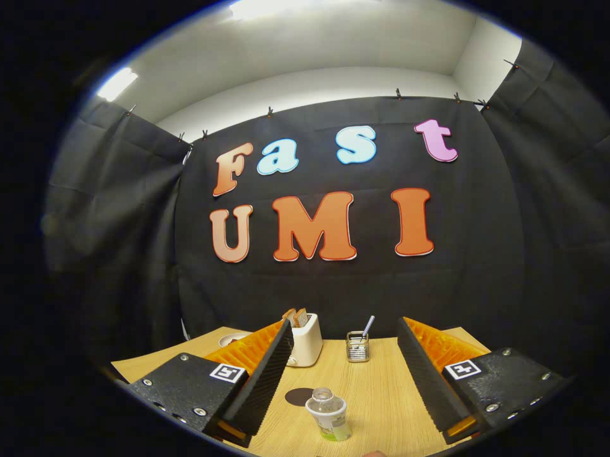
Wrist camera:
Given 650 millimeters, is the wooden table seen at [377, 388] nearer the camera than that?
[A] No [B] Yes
B
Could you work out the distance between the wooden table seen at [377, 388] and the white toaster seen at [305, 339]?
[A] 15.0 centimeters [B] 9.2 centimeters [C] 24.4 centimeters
C
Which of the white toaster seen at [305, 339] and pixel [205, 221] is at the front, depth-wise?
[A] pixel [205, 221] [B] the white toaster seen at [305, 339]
B
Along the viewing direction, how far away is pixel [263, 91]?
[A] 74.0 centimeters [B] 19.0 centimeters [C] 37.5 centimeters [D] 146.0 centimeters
D
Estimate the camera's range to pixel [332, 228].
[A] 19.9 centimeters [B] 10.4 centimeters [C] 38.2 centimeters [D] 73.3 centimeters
D
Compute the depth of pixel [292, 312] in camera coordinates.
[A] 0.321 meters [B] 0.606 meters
B
